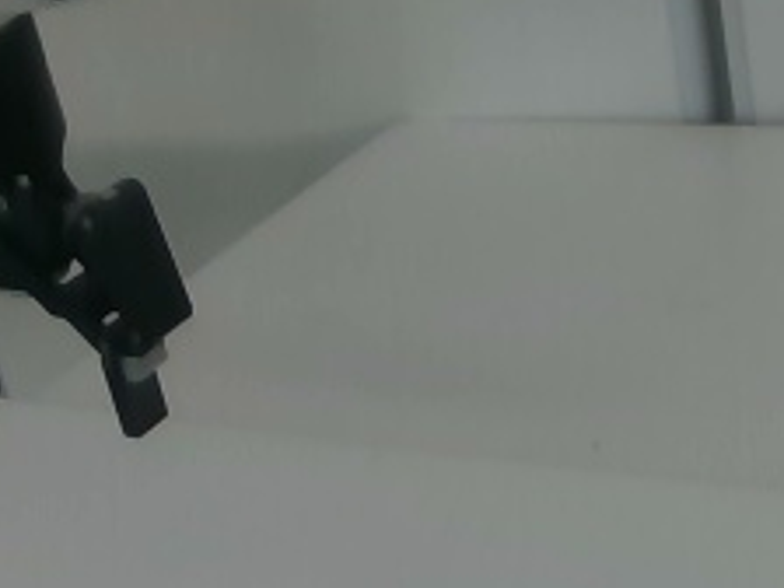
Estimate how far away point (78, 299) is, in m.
0.823
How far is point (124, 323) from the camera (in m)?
0.816
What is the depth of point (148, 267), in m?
0.812
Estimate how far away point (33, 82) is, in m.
0.795
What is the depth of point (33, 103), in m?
0.795
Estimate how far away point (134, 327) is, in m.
0.814
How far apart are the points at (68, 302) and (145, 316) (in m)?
0.033
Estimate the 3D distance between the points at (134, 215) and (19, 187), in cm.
4.6
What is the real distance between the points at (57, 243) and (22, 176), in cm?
3.0
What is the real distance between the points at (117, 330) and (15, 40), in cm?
11.4
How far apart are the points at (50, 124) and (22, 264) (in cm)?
5.4
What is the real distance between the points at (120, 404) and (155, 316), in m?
0.045
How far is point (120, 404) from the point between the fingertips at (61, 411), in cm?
5.1
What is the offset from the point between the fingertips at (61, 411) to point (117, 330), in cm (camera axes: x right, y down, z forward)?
3.5, -2.7, -5.8
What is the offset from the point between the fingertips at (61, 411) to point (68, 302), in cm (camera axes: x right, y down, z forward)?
1.7, -3.7, -6.5
